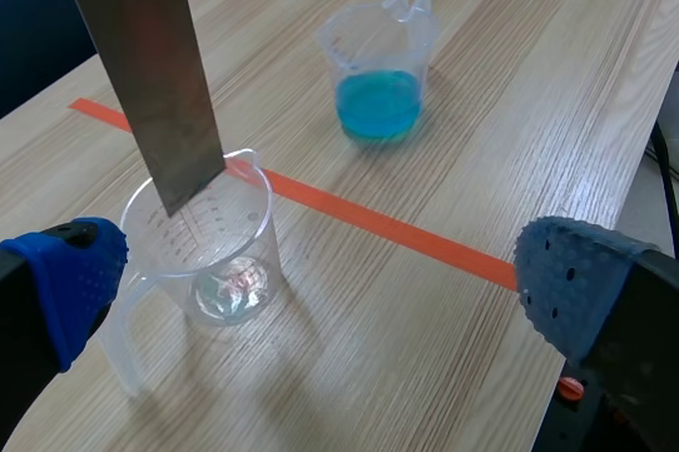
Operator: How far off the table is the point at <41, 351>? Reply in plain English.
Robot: Relative to the table, the height of the point at <41, 351> is 22.1cm.
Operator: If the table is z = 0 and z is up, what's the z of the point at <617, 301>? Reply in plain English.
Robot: Measured up from the table, the point at <617, 301> is at 21.6cm.
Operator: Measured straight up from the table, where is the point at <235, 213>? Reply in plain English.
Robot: The point at <235, 213> is 4.0cm above the table.
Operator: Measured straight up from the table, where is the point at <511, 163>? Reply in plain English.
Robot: Relative to the table, the height of the point at <511, 163> is 0.0cm.
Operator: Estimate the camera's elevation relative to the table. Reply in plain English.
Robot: The camera is 29.3cm above the table.
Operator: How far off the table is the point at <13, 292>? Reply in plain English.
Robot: The point at <13, 292> is 23.5cm above the table.
